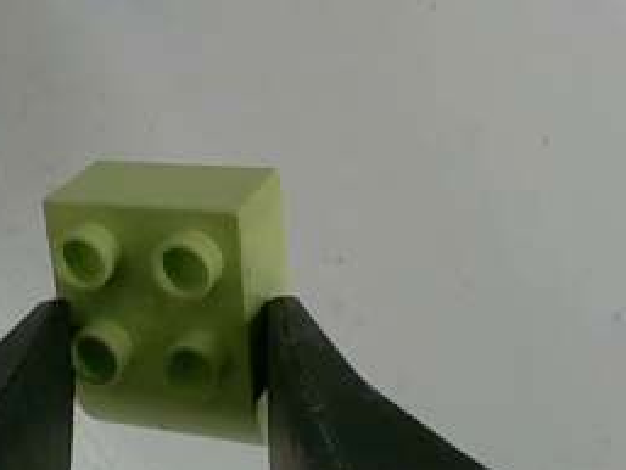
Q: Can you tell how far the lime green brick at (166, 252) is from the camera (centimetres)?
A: 13.5
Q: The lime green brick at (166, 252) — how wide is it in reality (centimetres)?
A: 3.0
